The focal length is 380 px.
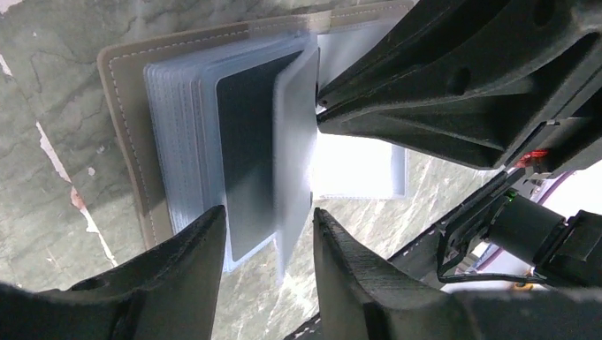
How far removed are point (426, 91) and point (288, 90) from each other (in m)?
0.049

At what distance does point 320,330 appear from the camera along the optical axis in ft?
1.039

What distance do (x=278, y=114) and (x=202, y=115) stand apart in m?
0.029

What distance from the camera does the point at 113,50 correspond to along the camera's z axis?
0.124 meters

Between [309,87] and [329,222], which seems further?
[309,87]

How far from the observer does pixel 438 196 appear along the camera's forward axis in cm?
34.8

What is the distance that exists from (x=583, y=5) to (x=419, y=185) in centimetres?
24.3

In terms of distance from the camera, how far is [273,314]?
0.856 feet

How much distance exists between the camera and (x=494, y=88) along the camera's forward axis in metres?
0.109

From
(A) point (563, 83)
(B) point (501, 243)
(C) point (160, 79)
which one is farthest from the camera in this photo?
(B) point (501, 243)

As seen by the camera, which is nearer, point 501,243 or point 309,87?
point 309,87

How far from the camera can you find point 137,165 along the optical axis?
148 mm

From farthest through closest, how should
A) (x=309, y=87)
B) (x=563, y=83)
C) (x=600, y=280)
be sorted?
(x=600, y=280) > (x=309, y=87) > (x=563, y=83)

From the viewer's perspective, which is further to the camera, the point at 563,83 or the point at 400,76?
the point at 400,76

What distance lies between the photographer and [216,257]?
12.9 cm

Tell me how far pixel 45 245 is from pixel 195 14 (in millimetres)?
103

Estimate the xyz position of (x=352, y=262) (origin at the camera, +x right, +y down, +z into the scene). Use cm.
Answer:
(1.2, 2.2, 9.1)

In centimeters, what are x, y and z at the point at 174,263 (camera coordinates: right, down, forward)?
(-2.9, 2.2, 8.7)

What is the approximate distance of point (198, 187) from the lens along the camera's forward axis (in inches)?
5.52

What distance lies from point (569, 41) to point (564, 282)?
36.6 centimetres

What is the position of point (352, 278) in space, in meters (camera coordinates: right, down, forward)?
(0.011, 0.023, 0.080)

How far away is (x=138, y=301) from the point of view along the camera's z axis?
6.2 cm

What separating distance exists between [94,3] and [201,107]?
46mm
